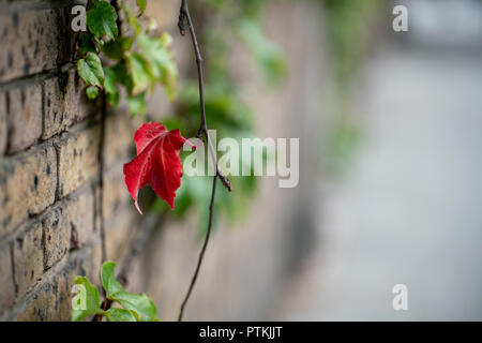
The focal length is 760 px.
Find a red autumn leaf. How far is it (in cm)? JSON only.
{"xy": [155, 162], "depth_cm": 54.4}
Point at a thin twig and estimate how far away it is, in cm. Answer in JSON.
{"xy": [202, 249], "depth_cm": 56.6}
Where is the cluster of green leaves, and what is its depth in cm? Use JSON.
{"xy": [116, 297], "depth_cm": 55.6}
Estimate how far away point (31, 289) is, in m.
0.508
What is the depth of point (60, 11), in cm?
52.1
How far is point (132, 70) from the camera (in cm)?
62.5
